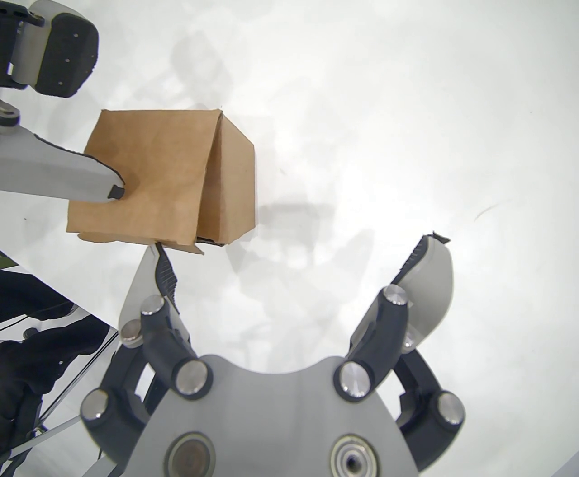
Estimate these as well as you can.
What's the range from the camera to the surface at (466, 110)?
Answer:
About 6.8 inches.
Are the camera and the surface at (313, 53) separated by more than 18 inches? (Y/N)
Answer:
N.
depth from camera for the surface at (428, 138)
Answer:
About 7.1 inches.
Estimate the distance from the camera to the surface at (192, 46).
Answer:
About 7.6 inches.
Estimate depth: the surface at (165, 327).
Answer:
About 2.9 inches.
Say whether the surface at (250, 233) is located less than 20 inches from the camera that shot this. (Y/N)
Answer:
Y.
If I'm looking through this camera, how far away is the surface at (210, 144)?
Answer:
About 4.3 inches.
